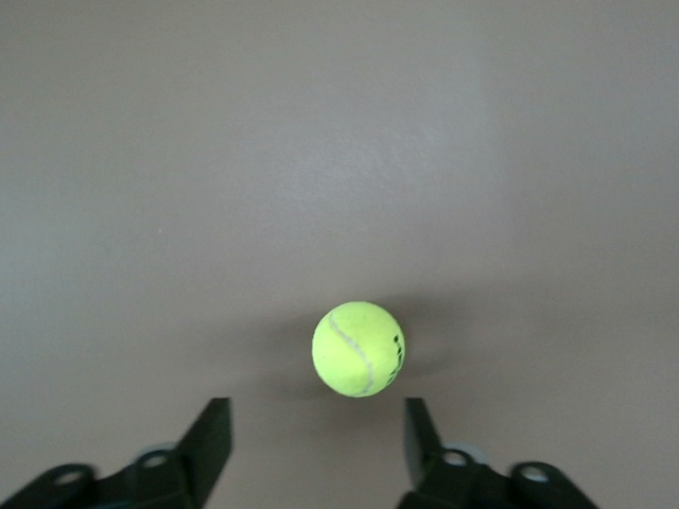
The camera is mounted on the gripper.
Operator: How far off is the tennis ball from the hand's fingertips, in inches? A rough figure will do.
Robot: Roughly 4 inches.
